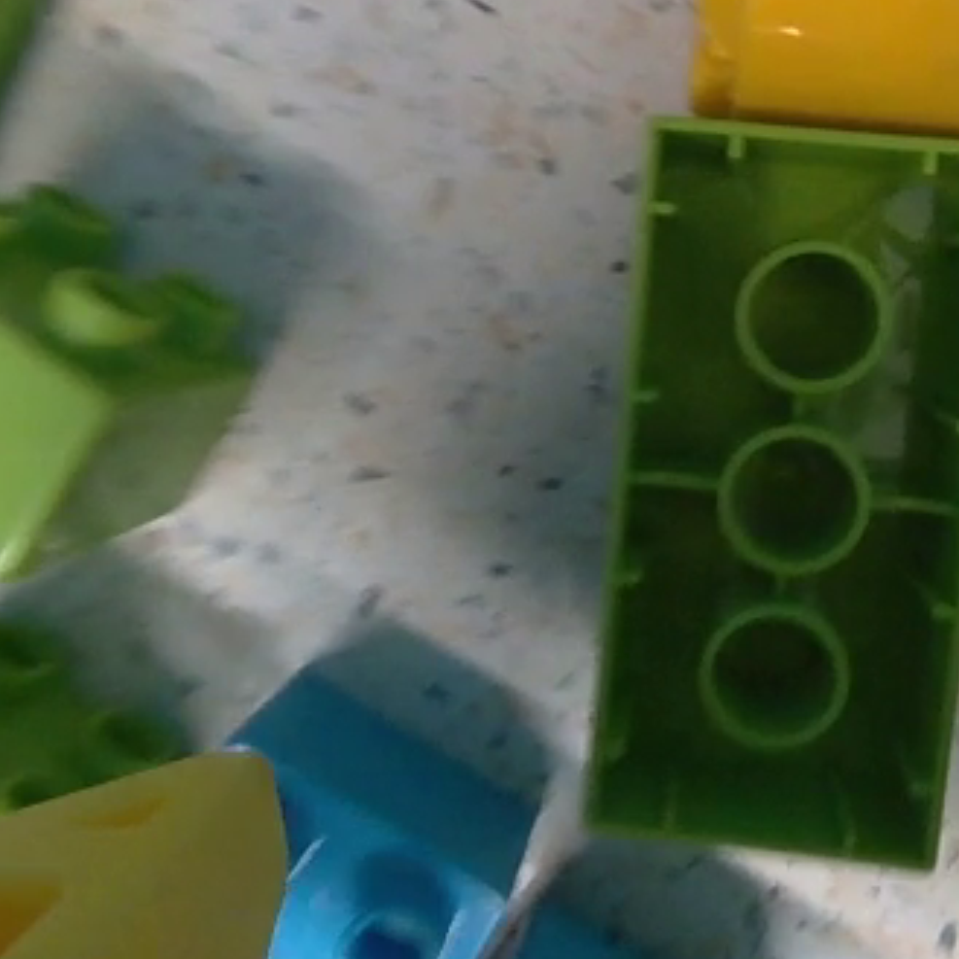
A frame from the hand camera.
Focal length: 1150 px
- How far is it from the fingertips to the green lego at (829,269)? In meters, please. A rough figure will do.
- The fingertips are 0.05 meters from the green lego at (829,269).
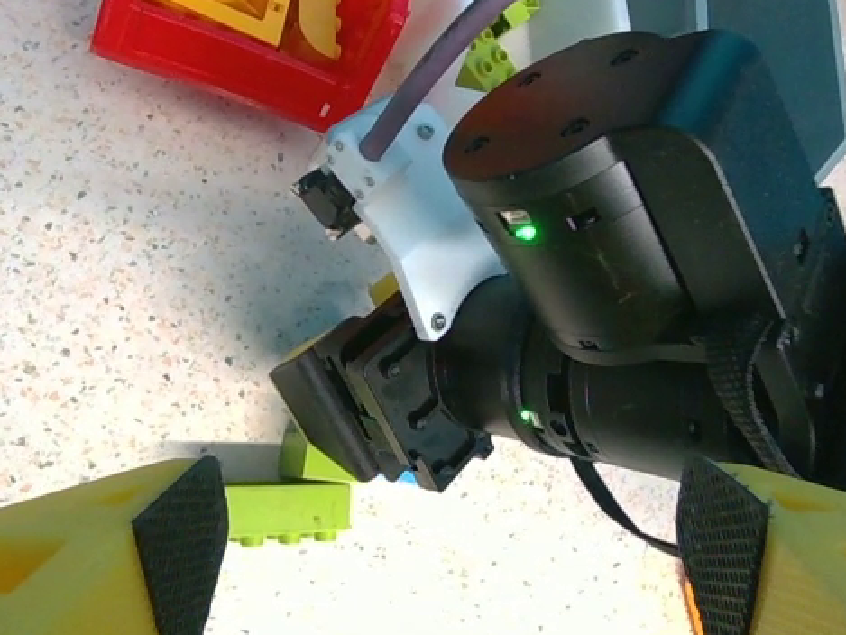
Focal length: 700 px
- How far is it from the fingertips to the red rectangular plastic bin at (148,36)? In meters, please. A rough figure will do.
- The fingertips are 0.27 meters from the red rectangular plastic bin at (148,36).
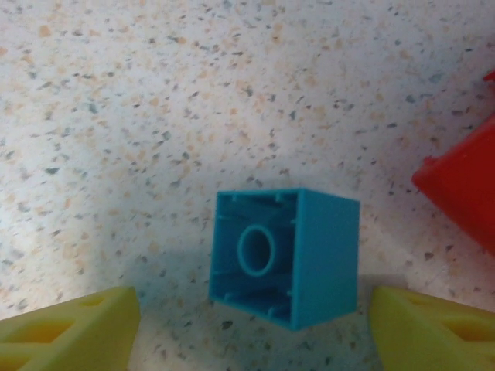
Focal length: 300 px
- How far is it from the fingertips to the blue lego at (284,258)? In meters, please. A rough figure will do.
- The fingertips are 0.02 meters from the blue lego at (284,258).
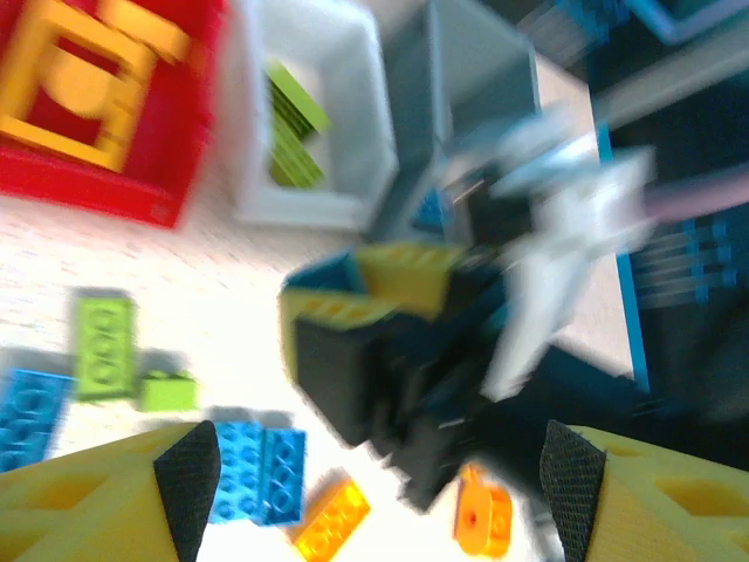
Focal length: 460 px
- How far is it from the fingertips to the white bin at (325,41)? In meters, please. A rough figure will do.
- The fingertips are 0.40 meters from the white bin at (325,41).
